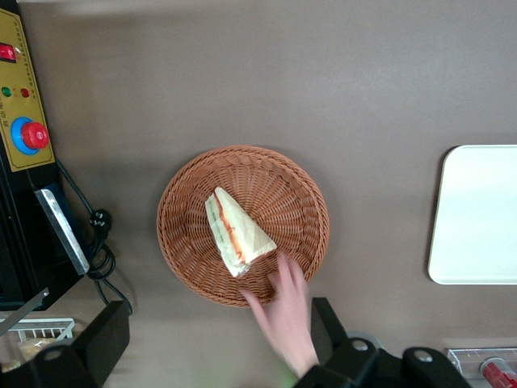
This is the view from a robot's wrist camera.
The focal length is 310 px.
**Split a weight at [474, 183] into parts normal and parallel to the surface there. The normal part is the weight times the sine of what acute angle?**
around 90 deg

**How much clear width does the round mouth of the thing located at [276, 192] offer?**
around 0.272 metres

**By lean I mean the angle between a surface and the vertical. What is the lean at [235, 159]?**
around 32 deg

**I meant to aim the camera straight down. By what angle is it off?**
around 15 deg

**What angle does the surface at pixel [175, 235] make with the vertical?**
around 29 deg

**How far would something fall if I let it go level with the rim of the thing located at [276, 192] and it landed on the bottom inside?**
around 0.045 metres

